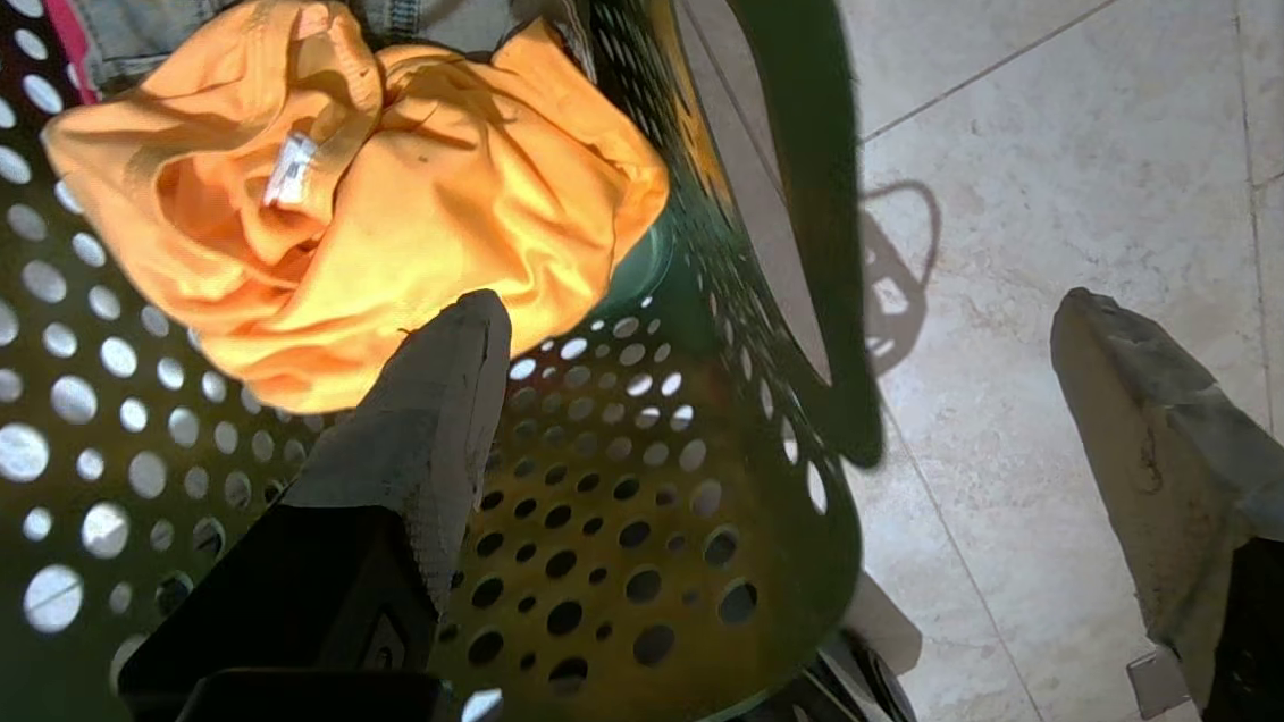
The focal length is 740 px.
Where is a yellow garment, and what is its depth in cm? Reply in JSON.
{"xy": [485, 185], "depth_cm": 29.4}
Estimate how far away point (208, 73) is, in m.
0.27
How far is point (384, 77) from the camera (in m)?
0.31
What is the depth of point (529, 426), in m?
0.45
